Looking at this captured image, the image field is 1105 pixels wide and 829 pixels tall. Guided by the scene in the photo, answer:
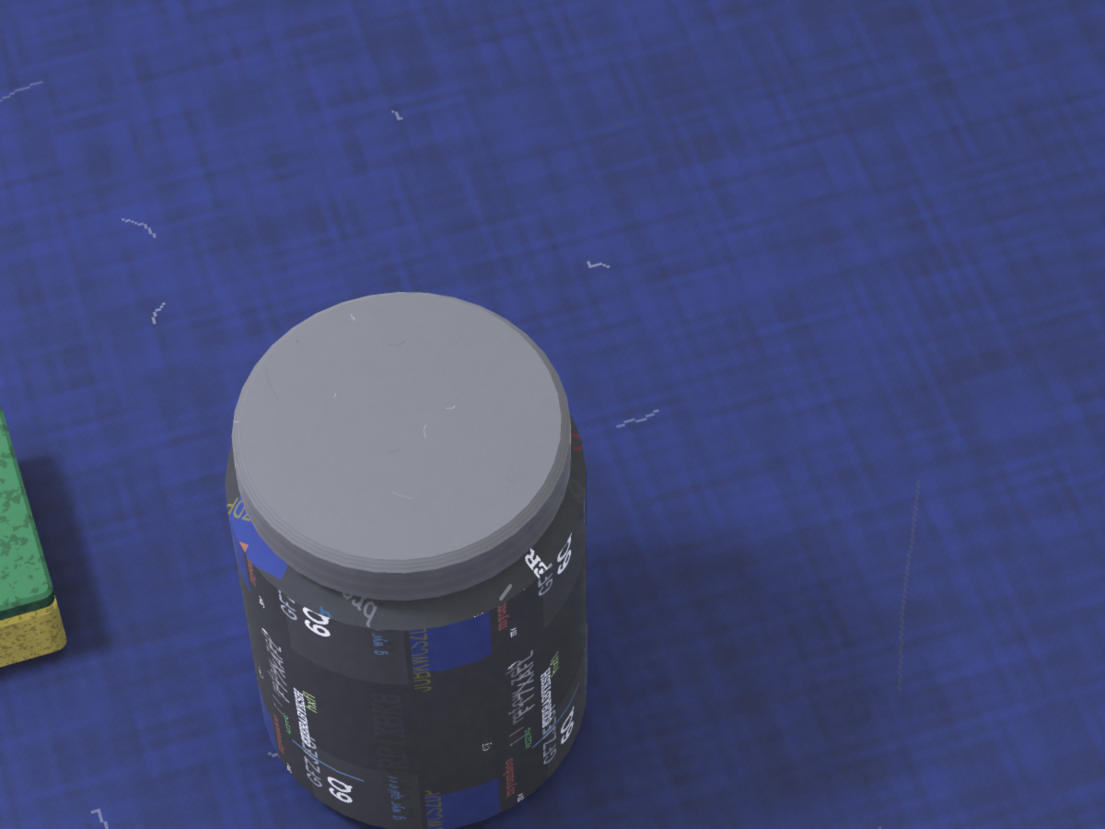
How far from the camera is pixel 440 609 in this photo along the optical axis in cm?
68.8

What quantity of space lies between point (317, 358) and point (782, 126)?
0.750 ft

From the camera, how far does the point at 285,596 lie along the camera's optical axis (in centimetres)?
69.4

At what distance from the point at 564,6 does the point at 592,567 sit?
0.18 metres

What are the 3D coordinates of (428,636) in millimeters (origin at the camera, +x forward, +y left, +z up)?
(692, 26, -47)

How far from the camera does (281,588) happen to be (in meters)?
0.69

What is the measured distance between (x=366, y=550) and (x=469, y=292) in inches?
7.66

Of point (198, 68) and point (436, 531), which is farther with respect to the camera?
point (198, 68)

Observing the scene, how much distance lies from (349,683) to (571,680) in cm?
6.3

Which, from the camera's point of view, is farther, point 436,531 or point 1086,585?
point 1086,585

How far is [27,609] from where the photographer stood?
0.78 metres

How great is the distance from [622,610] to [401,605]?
128 millimetres

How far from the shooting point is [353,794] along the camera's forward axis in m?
0.76

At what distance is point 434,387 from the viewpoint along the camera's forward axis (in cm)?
69.9

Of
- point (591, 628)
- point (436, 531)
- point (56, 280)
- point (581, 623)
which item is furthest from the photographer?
point (56, 280)

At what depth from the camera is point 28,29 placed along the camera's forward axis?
914 millimetres

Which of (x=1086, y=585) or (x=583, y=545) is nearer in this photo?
(x=583, y=545)

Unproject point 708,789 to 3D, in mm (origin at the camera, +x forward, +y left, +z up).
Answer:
(777, -37, -89)

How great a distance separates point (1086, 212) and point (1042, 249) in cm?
1.8

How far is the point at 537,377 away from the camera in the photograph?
0.70 m

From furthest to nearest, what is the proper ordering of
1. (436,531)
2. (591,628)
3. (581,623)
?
(591,628), (581,623), (436,531)

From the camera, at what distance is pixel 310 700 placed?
728mm

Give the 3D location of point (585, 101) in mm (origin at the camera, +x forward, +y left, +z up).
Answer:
(897, -9, 86)
